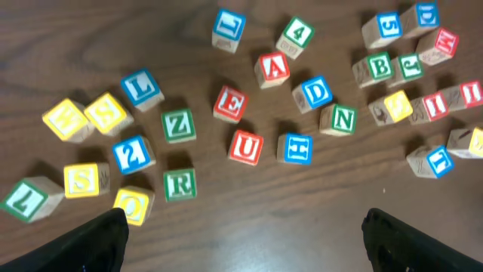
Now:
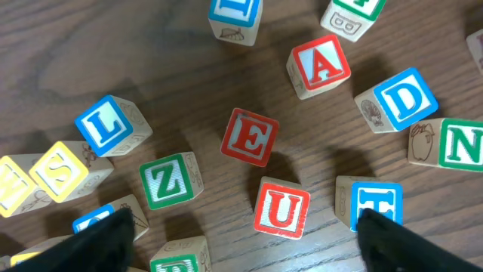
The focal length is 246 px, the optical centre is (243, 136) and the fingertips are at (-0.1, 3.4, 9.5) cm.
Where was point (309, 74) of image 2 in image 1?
[267, 71]
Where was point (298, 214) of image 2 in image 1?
[256, 150]
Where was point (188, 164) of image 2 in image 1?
[192, 117]
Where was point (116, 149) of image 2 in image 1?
[144, 103]
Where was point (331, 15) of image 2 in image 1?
[281, 42]
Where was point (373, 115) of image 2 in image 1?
[300, 101]
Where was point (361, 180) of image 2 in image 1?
[292, 134]
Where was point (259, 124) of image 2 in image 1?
[237, 96]
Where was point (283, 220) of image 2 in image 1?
[247, 152]
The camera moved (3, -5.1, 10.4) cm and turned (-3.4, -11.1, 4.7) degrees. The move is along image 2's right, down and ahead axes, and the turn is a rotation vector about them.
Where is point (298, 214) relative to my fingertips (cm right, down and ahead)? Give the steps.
Same point in image 1: (256, 150)
Lens distortion: small
With the camera's turn undone = (256, 150) rotated by (3.4, 11.1, -4.7) degrees = (305, 132)
Shift in y = 132 - 214 = -82 px
Pixels from centre = 132 - 136 = -4 px
Depth = (focal length * move down - pixels from centre * move ahead) / shift = (246 * (-5.1) - (-4) * 10.4) / (-82) = (-1254.6 - (-41.6)) / (-82) = -1213 / (-82) = 14.8 cm
Right of the camera = (x - centre x) * depth / focal length = (298 - 243) * 14.8 / 246 = 3.3 cm
Down from the camera = (y - centre y) * depth / focal length = (214 - 136) * 14.8 / 246 = 4.7 cm
Offset = (right, down, depth) - fingertips = (3.3, 4.7, 14.8) - (-0.1, 3.4, 9.5) = (3.4, 1.3, 5.3) cm
Is that point where the fingertips would close? no
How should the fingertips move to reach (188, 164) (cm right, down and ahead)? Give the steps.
Same point in image 1: (192, 117)
Lens distortion: small
With the camera's turn undone = (192, 117) rotated by (3.4, 11.1, -4.7) degrees = (238, 105)
Shift in y = 105 - 164 = -59 px
Pixels from centre = 105 - 136 = -31 px
Depth = (focal length * move down - pixels from centre * move ahead) / shift = (246 * (-5.1) - (-31) * 10.4) / (-59) = (-1254.6 - (-322.4)) / (-59) = -932.2 / (-59) = 15.8 cm
Right of the camera = (x - centre x) * depth / focal length = (188 - 243) * 15.8 / 246 = -3.5 cm
Down from the camera = (y - centre y) * depth / focal length = (164 - 136) * 15.8 / 246 = 1.8 cm
Offset = (right, down, depth) - fingertips = (-3.5, 1.8, 15.8) - (-0.1, 3.4, 9.5) = (-3.4, -1.6, 6.3) cm
Is that point where the fingertips would close? no
